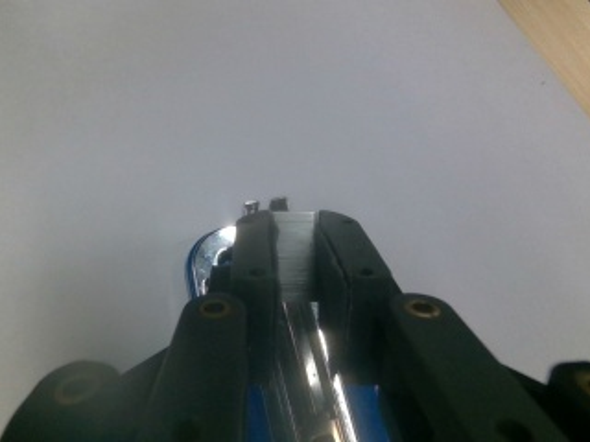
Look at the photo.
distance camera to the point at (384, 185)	7.4 inches.
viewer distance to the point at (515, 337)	6.5 inches.
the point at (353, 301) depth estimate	2.9 inches.
